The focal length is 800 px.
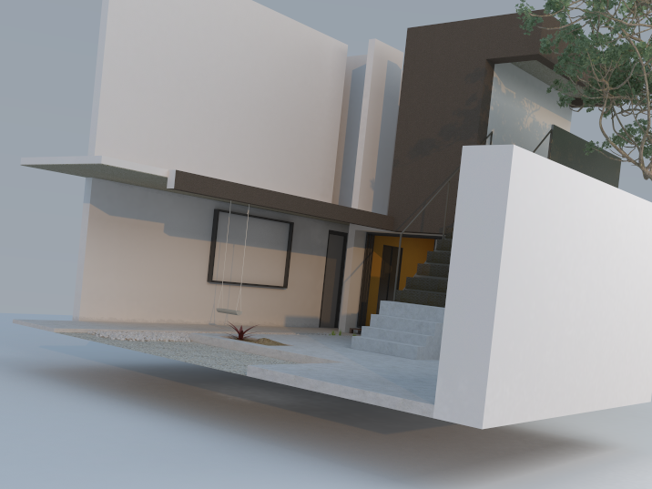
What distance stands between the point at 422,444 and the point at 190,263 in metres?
6.38

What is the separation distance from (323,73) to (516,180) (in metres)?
10.1

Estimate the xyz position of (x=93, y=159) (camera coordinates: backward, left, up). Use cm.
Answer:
(-1053, 298, 108)

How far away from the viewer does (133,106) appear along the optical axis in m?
12.9

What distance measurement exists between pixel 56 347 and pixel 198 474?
8.60m

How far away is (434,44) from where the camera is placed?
48.5 ft

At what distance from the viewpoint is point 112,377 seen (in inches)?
454

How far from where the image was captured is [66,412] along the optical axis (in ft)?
28.5

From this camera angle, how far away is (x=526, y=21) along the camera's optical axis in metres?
10.4

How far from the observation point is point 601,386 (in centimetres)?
845

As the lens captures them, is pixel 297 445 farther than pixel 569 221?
Yes

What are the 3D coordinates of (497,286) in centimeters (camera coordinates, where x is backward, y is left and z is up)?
(-658, -142, -35)

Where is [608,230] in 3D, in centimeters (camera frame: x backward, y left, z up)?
(-828, -293, 14)

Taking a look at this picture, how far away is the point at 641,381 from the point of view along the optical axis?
370 inches

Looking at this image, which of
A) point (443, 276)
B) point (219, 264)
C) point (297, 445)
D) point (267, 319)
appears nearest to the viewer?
point (297, 445)

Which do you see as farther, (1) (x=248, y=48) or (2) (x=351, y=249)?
(2) (x=351, y=249)

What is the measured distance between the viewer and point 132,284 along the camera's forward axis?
13.0 m

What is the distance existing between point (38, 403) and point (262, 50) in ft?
26.9

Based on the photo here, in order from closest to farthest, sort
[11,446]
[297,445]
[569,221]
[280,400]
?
[11,446] → [569,221] → [297,445] → [280,400]

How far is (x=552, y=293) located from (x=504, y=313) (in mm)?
916

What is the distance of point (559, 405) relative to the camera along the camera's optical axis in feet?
25.1

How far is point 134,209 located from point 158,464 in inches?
267

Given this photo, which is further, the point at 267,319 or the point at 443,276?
the point at 267,319
